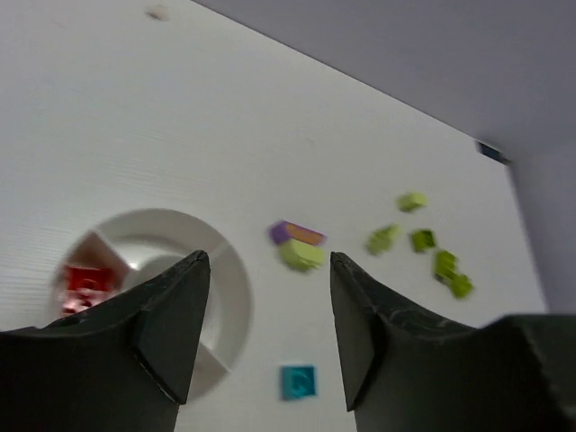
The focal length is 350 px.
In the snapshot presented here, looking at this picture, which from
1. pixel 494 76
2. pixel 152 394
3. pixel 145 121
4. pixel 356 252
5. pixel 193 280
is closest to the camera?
pixel 152 394

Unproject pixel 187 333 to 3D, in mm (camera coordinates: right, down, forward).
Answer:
(-31, 37, 116)

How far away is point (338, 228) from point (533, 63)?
45.9cm

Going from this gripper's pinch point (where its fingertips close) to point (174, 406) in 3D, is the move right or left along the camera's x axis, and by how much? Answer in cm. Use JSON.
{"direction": "left", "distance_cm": 2.6}

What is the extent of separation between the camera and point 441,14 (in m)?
0.514

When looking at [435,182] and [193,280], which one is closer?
[193,280]

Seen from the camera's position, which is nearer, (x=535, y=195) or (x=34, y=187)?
(x=34, y=187)

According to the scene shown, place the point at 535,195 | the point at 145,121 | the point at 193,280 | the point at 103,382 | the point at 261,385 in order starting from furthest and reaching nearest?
1. the point at 535,195
2. the point at 145,121
3. the point at 261,385
4. the point at 193,280
5. the point at 103,382

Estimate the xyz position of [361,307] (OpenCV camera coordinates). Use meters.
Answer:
(0.020, 0.022, 0.088)

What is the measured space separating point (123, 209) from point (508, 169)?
2.779ft

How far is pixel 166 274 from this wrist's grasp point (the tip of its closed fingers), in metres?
0.048

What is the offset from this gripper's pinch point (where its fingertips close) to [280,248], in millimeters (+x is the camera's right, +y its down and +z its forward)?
(4, 20, 289)

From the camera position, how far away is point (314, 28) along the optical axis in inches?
21.13

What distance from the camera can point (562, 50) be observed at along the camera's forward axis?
575 mm

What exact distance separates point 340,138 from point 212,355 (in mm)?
395

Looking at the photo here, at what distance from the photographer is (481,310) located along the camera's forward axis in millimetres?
600

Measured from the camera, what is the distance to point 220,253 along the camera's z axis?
312 mm

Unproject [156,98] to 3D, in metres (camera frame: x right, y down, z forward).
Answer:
(-0.148, -0.143, 0.417)

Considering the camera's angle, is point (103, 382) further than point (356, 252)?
No

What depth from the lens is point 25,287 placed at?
0.297 m

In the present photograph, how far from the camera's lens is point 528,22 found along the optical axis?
1.721 ft

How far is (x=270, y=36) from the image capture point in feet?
1.800

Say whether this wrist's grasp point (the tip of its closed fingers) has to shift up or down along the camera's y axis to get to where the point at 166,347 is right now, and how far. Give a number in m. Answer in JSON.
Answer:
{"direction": "down", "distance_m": 0.018}

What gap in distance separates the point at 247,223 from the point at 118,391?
0.357 metres

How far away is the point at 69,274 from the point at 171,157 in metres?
0.197

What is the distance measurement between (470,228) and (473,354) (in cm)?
70.8

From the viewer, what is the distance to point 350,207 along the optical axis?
522mm
